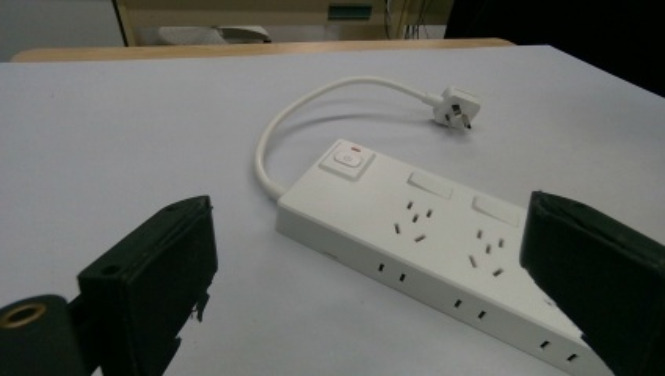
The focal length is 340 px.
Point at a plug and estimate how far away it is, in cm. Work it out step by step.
Location: (455, 110)
Edges: (447, 125), (465, 90)
Size in pixels = √((465 - 447)² + (125 - 90)²) = 39 px
Actual size ≈ 3.5 cm
Depth = focal length × actual size / size in pixels = 340 × 3.5 / 39 = 30.5 cm
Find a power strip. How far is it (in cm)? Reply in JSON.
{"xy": [424, 232], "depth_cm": 19.6}
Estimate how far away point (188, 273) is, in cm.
7.4
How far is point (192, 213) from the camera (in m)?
0.076
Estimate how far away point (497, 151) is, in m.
0.319
